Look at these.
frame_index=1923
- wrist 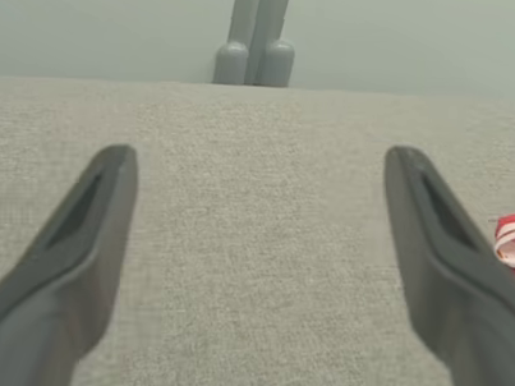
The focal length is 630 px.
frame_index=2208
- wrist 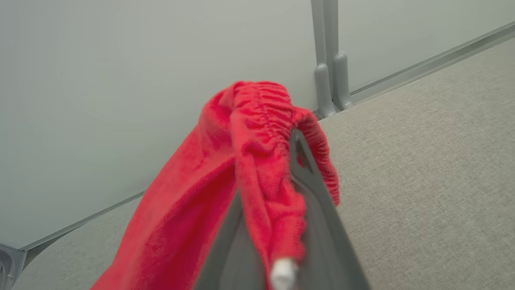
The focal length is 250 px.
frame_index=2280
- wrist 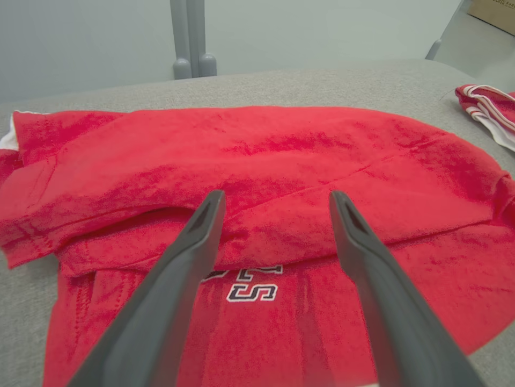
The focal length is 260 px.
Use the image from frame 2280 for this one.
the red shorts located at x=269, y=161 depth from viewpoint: 14.1 cm.
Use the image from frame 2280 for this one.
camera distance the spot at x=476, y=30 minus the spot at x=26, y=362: 218.8 cm.
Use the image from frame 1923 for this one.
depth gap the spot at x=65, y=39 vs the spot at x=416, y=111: 23.0 cm.
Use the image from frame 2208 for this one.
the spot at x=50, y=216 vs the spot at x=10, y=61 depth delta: 25.6 cm.
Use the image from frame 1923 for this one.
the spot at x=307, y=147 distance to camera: 36.1 cm.
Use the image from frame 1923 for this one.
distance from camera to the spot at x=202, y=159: 32.9 cm.
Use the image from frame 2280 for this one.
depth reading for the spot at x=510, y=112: 28.5 cm.
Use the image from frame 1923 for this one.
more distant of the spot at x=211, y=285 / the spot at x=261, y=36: The spot at x=261, y=36.
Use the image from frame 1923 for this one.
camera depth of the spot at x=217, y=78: 73.3 cm.
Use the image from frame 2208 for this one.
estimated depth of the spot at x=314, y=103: 69.0 cm.
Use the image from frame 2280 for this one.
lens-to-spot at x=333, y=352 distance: 12.2 cm.
